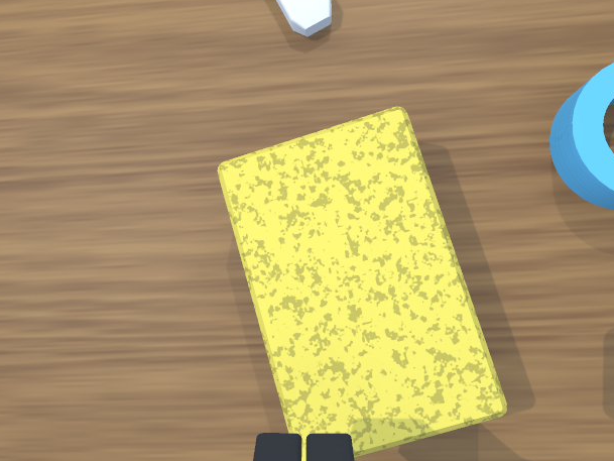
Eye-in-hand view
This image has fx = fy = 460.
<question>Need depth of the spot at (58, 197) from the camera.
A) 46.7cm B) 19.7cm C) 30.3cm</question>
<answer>B) 19.7cm</answer>
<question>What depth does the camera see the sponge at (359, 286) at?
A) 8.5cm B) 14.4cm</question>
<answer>B) 14.4cm</answer>
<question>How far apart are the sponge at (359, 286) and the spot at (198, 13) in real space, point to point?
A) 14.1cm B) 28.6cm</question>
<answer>A) 14.1cm</answer>
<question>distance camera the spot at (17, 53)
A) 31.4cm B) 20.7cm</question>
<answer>B) 20.7cm</answer>
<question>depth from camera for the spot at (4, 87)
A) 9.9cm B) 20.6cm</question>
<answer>B) 20.6cm</answer>
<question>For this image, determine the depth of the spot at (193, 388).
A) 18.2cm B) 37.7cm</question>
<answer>A) 18.2cm</answer>
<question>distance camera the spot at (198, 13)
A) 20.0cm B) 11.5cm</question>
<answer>A) 20.0cm</answer>
